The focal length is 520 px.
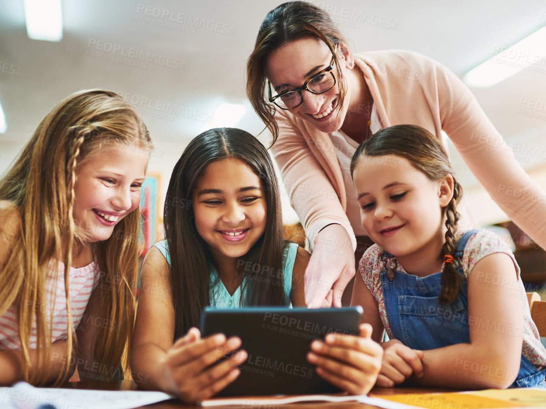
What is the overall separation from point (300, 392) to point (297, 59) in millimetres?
820

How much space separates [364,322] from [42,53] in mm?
3847

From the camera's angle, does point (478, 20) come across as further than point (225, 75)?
No

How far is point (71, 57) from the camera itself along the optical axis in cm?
426

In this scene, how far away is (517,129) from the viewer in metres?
5.62

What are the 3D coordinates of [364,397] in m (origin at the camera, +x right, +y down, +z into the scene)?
(0.14, 0.29, 0.78)

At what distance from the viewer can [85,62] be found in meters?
4.36

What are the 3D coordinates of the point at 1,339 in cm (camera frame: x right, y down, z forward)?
(-52, 26, 105)

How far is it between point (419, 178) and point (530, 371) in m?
0.48

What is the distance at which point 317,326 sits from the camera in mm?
766

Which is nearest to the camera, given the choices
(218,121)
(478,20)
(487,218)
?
(478,20)

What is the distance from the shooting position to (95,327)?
1.25m

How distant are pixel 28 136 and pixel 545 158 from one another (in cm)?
620

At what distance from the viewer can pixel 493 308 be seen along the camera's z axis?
0.98 meters

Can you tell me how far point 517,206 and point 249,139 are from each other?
27.6 inches

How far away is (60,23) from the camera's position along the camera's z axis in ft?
12.3

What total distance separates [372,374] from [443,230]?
1.71 feet

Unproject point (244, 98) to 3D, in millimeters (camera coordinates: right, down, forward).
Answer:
(-267, -991, 4891)

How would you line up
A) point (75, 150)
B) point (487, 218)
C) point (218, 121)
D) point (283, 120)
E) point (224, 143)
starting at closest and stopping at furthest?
1. point (75, 150)
2. point (224, 143)
3. point (283, 120)
4. point (218, 121)
5. point (487, 218)

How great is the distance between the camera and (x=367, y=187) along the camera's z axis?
3.91 ft

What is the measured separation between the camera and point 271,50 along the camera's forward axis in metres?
1.35

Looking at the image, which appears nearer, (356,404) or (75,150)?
(356,404)

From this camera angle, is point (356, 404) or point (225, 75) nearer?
point (356, 404)
